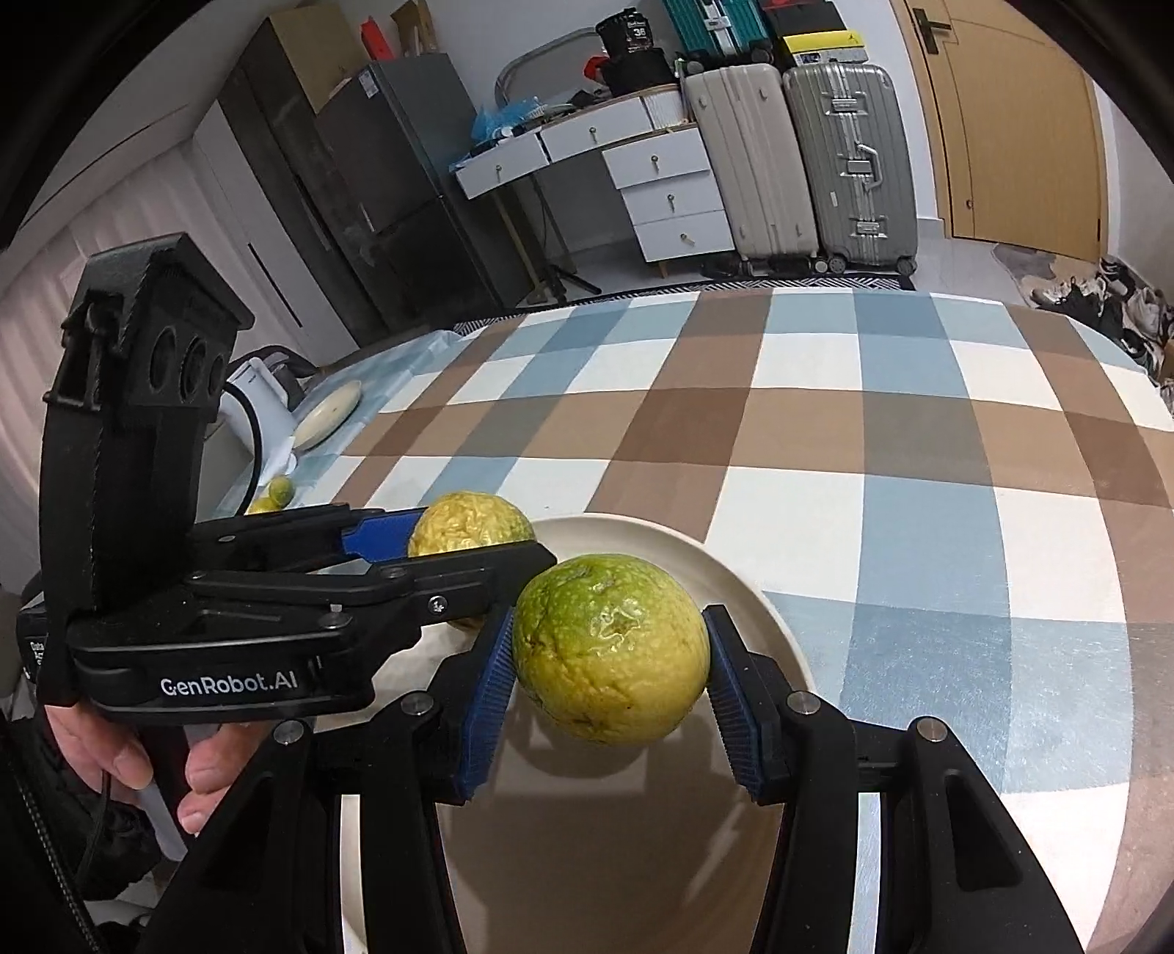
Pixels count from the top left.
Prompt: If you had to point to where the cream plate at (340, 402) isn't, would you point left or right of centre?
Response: right

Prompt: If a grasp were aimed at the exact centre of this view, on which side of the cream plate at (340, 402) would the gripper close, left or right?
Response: right

